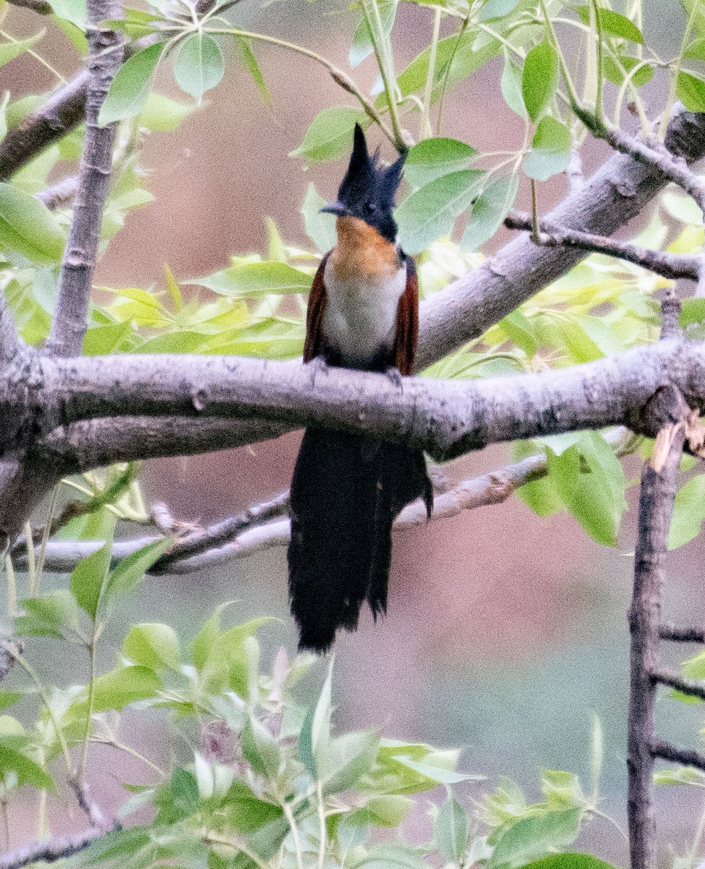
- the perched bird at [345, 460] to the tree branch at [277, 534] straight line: 4 inches
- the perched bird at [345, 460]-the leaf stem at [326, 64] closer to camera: the leaf stem
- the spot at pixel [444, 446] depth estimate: 35 inches
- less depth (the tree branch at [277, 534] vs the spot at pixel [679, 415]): the spot at pixel [679, 415]
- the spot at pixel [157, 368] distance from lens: 35 inches
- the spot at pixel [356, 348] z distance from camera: 50 inches
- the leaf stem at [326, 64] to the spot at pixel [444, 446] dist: 11 inches
